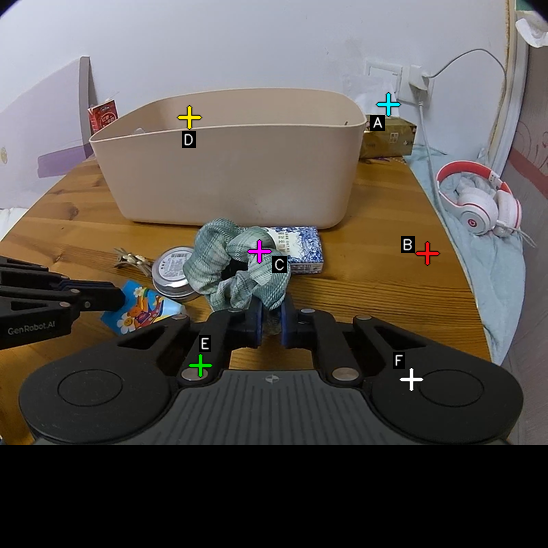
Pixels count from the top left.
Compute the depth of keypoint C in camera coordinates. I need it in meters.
approximately 0.144m
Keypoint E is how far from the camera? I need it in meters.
approximately 0.060m
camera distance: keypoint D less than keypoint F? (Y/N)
N
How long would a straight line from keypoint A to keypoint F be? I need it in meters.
approximately 0.501m
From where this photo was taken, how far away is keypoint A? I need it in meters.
approximately 0.407m
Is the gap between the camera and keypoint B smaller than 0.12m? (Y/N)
N
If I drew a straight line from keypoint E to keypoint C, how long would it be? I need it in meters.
approximately 0.089m
